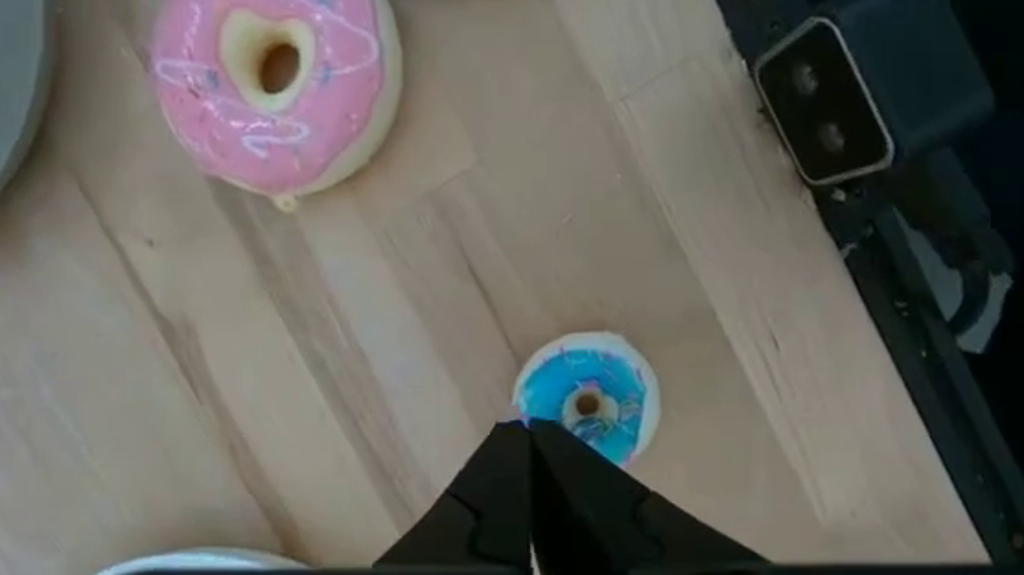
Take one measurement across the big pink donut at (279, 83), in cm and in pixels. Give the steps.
Actual size ~ 7.9 cm
Edge pixels: (159, 100), (396, 100)
Size in the image = 396 - 159 = 237 px
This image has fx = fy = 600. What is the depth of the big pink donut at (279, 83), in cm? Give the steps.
Distance = focal length * actual size / size in the image = 600 * 7.9 / 237 = 20.0 cm
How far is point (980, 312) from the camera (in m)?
0.194
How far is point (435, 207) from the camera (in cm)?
21.6
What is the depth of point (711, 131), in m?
0.201
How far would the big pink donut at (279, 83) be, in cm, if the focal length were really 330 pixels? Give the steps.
Distance = focal length * actual size / size in the image = 330 * 7.9 / 237 = 11.0 cm
